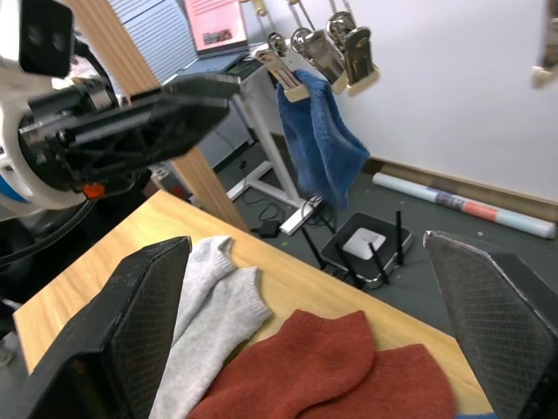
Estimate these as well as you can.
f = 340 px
**For point (235, 381) and point (404, 247), which is farther from the camera?**
Point (404, 247).

**Depth reading at point (319, 219)?**
~1315 millimeters.

**Relative to the camera, is point (370, 66) nearer than point (521, 204)? Answer yes or no.**
Yes.

**What distance separates point (294, 228) from the camera?**
~1321 millimeters.

**How far away does point (231, 373) sit from the point where this was shot?**
~296 millimeters.

**Quick check: how far is point (404, 247) from point (294, 228)?**
~429 millimeters.

**What is the direct line distance between point (231, 373) and point (235, 381)?**
~8 millimeters.

